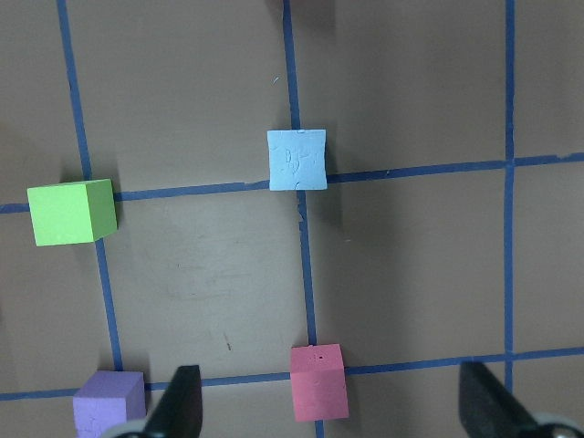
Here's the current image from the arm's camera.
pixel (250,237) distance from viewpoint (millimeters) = 510
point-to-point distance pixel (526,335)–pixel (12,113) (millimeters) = 666
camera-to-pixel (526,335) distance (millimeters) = 538
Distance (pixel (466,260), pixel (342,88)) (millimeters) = 253
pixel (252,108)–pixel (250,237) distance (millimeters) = 150
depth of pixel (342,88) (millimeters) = 473
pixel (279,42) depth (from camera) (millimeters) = 462
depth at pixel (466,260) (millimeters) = 517
